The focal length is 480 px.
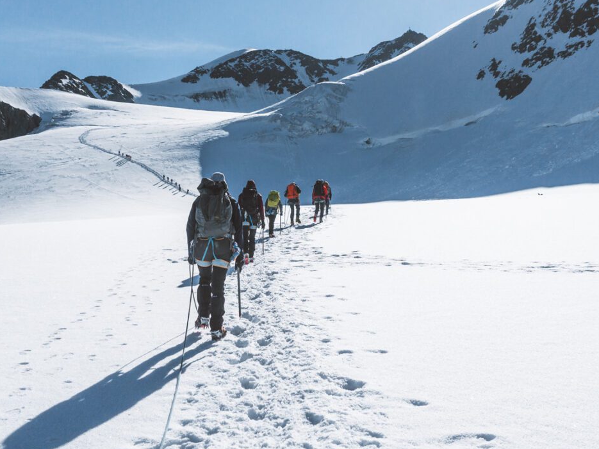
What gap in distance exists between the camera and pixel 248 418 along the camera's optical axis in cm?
424

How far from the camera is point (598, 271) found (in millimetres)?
9365

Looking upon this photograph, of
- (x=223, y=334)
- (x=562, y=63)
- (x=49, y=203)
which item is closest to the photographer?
(x=223, y=334)

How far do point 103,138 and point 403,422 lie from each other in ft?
218

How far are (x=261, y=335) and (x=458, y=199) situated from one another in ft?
115

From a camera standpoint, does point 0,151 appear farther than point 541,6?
No

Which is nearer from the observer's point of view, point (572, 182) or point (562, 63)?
point (572, 182)

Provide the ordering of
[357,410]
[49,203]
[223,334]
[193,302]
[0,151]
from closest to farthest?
[357,410] → [223,334] → [193,302] → [49,203] → [0,151]

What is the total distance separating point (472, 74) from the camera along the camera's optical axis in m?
77.9

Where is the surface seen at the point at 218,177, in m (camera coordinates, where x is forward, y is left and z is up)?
(6.99, 1.22, 0.70)

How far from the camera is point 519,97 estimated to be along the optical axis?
6842 cm

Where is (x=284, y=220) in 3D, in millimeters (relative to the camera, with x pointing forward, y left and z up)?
(25154, 875, 224)

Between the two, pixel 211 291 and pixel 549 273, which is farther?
pixel 549 273

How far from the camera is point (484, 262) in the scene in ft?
35.6

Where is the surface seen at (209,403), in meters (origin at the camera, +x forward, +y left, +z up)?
(4.53, 0.89, -1.74)

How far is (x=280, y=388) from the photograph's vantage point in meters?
4.80

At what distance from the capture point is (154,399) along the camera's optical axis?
4597 mm

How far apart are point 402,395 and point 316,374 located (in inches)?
39.3

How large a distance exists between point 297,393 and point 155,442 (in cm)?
142

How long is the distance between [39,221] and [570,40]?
75361mm

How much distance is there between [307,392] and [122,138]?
64570 mm

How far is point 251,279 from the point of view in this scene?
10.5 m

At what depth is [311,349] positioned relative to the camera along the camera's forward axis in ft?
18.9
